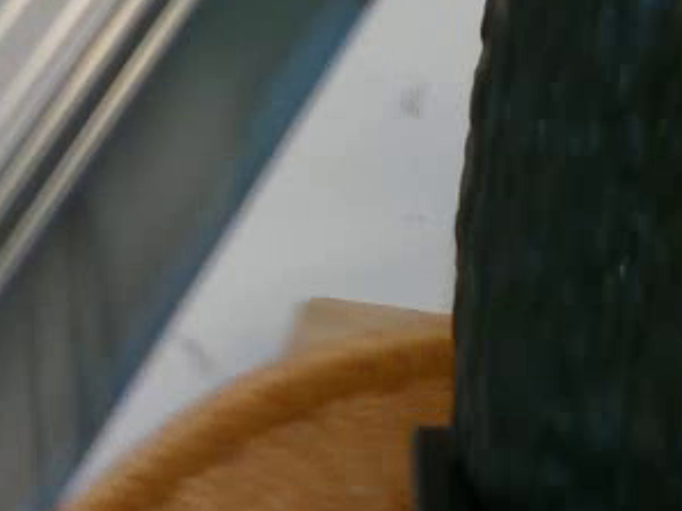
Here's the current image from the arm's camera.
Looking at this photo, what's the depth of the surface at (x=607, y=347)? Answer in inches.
Looks like 6.0 inches.

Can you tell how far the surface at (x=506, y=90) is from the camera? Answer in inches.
It's about 6.1 inches away.

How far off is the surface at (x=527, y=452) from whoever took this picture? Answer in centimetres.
15.8 centimetres from the camera.

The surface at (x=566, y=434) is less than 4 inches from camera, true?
no

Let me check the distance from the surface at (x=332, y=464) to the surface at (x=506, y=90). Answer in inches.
Approximately 10.8 inches.

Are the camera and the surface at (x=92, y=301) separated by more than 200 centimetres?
no

